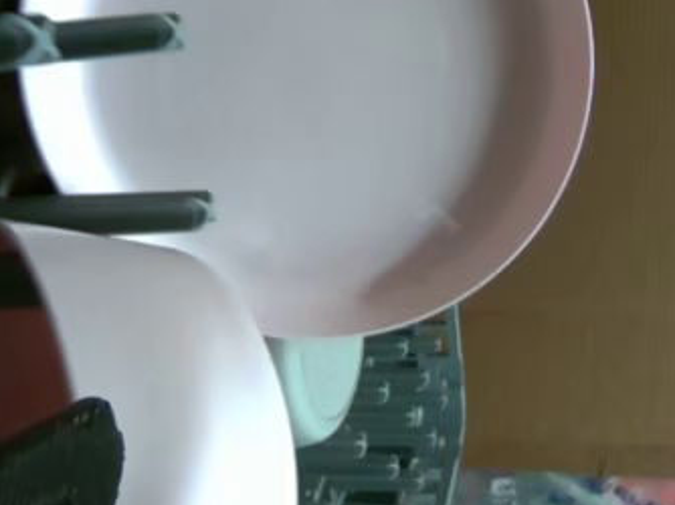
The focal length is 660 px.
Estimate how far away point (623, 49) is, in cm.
65.6
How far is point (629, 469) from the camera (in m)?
0.78
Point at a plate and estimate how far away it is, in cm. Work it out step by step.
Position in the image: (314, 59)
Edges: (25, 86), (593, 86)
Size in the image = 593 - 25 = 568 px
Real size: about 17.9 cm
Depth = focal length * real size / size in the image = 660 * 17.9 / 568 = 20.8 cm
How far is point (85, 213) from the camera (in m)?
0.19
